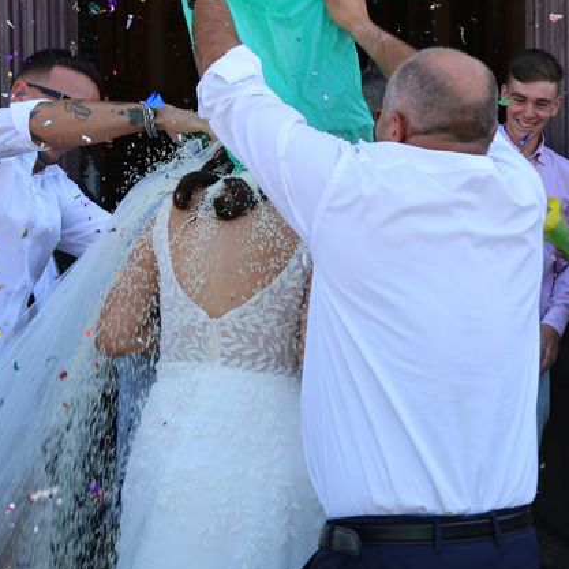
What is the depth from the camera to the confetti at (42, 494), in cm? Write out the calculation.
Opposite edges: (29, 499), (59, 488)
True size across the line of sight ≈ 9.1 cm
Size in pixels = √((59 − 29)² + (499 − 488)²) = 32 px
Focal length ≈ 1190 px
Distance = focal length × true size ÷ size in pixels = 1190 × 9.1 ÷ 32 = 338.4 cm
